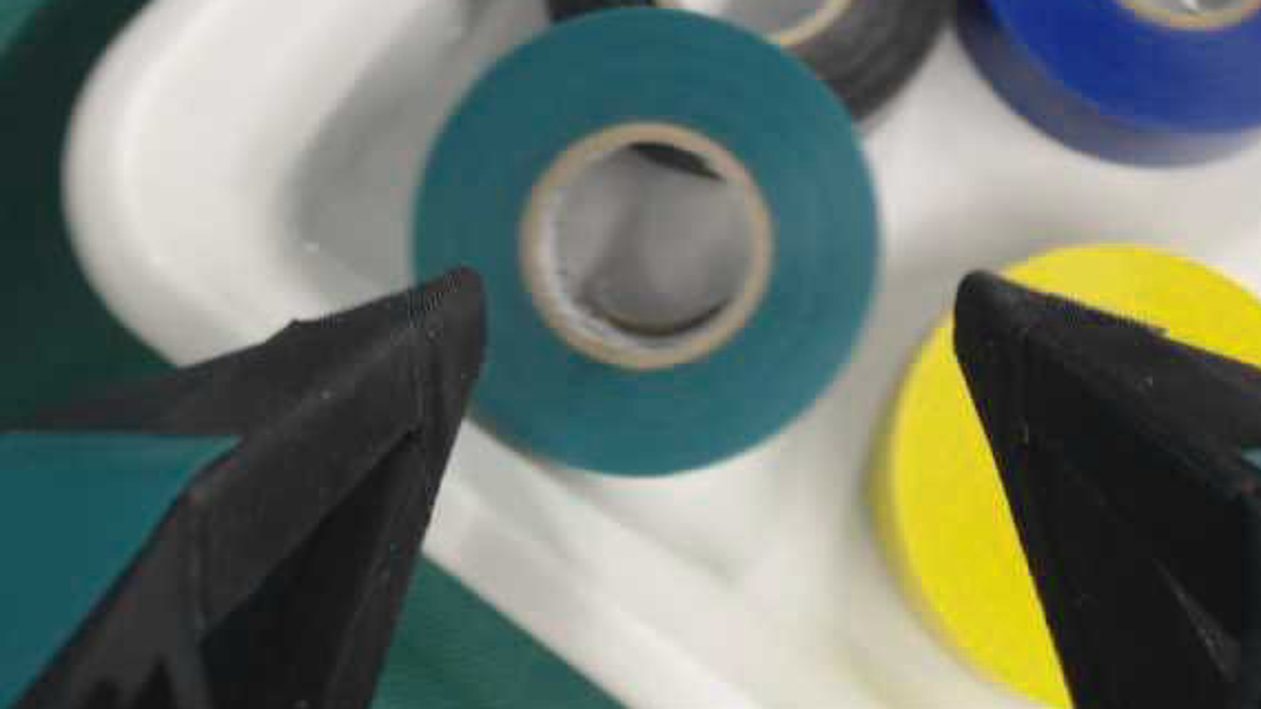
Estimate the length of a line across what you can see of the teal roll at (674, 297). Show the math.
Actual size ≈ 6.9 cm
Endpoints: (565, 25), (737, 453)
Apparent size = √((737 - 565)² + (453 - 25)²) = 461 px
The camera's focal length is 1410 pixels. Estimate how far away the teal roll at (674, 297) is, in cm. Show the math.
Distance = focal length × actual size / apparent size = 1410 × 6.9 / 461 = 21.1 cm
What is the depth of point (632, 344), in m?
0.22
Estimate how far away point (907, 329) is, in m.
0.24
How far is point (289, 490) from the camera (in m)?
0.11
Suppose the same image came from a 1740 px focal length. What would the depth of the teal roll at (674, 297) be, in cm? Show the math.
Distance = focal length × actual size / apparent size = 1740 × 6.9 / 461 = 26.0 cm
